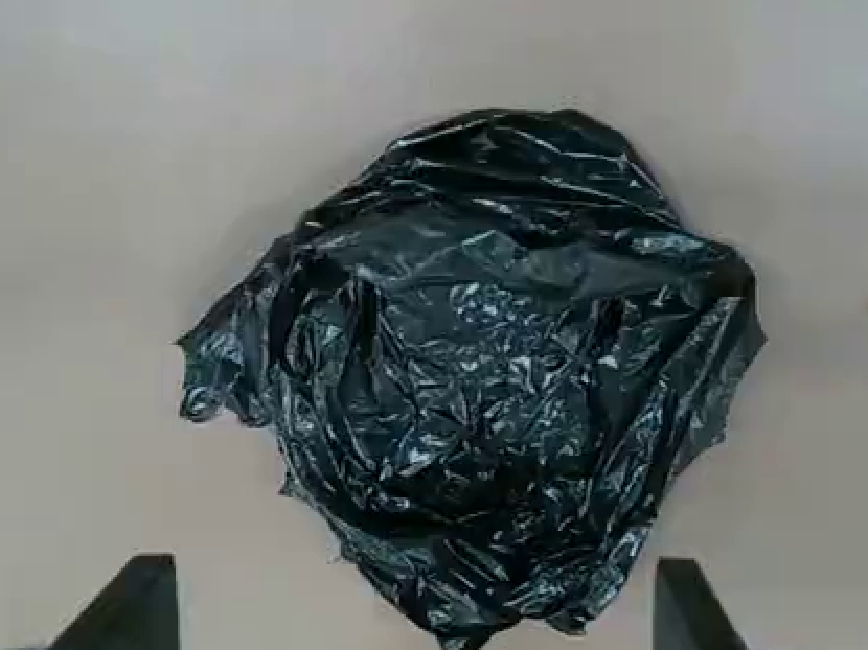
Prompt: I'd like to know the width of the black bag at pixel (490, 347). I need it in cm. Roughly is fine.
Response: 32 cm.

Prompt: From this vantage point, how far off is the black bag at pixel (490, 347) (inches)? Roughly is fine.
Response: 24 in.

